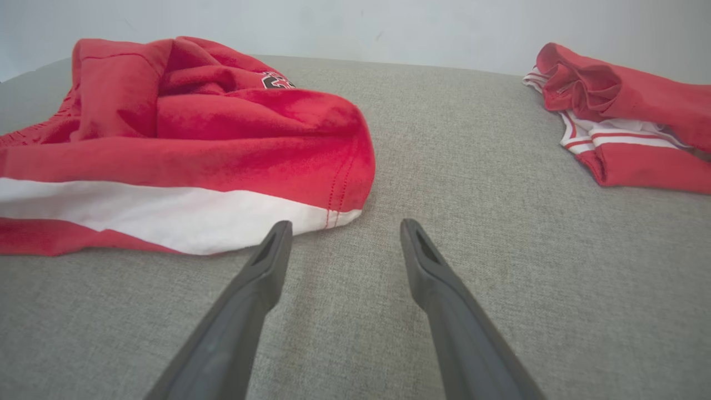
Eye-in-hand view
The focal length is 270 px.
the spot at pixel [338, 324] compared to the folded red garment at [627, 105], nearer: The spot at pixel [338, 324]
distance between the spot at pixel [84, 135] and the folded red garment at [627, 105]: 341 millimeters
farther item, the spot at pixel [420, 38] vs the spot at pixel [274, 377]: The spot at pixel [420, 38]
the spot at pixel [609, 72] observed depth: 189 millimeters
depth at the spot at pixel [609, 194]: 174 millimeters
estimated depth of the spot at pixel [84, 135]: 146 millimeters
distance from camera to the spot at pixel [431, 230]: 156 millimeters
